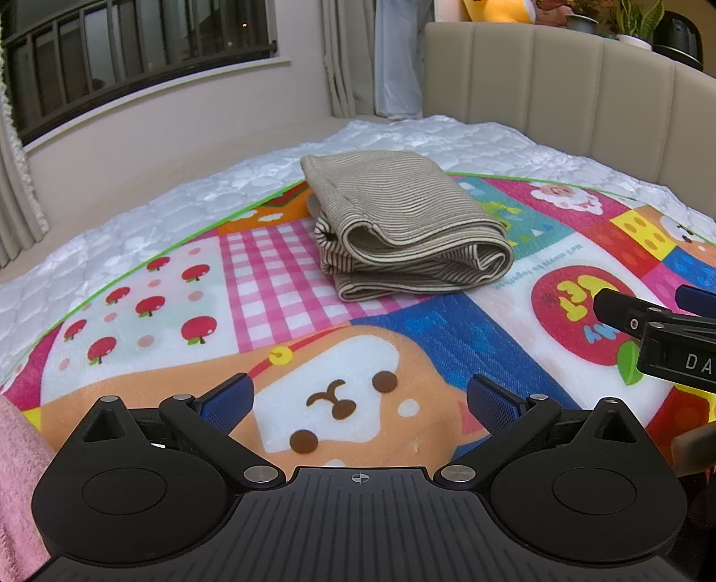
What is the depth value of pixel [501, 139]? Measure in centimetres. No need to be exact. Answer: 69 cm from the camera.
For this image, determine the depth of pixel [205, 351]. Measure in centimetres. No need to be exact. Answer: 22 cm from the camera.
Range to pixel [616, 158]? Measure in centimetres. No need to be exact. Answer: It's 56 cm away.
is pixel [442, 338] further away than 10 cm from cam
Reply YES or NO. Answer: YES
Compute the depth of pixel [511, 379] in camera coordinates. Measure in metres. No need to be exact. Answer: Estimated at 0.21 m.
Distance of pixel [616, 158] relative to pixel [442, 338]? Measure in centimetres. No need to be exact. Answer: About 72 cm.
